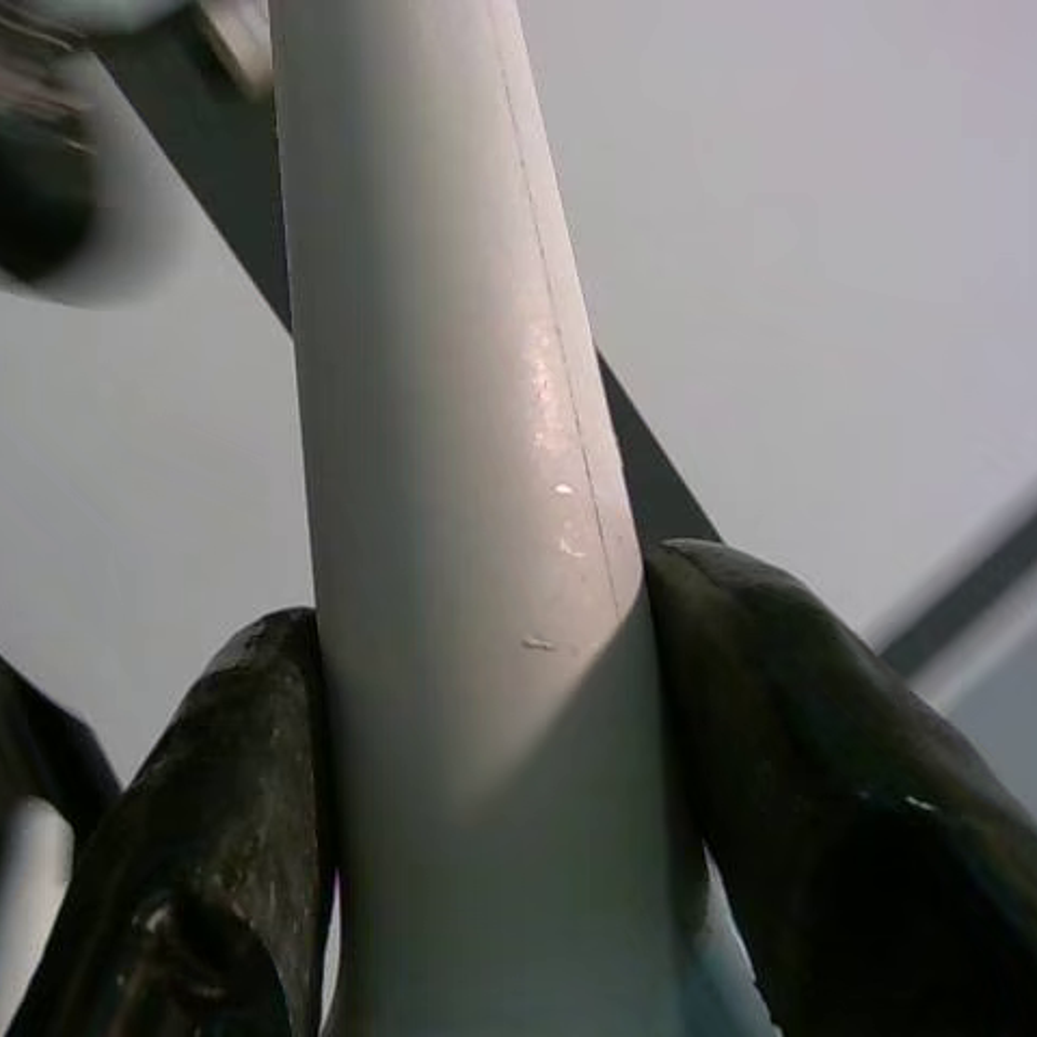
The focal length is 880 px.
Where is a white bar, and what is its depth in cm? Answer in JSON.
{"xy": [487, 642], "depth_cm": 7.9}
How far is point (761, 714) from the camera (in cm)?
6.6
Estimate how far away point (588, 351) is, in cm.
9.8
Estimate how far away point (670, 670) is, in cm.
8.2
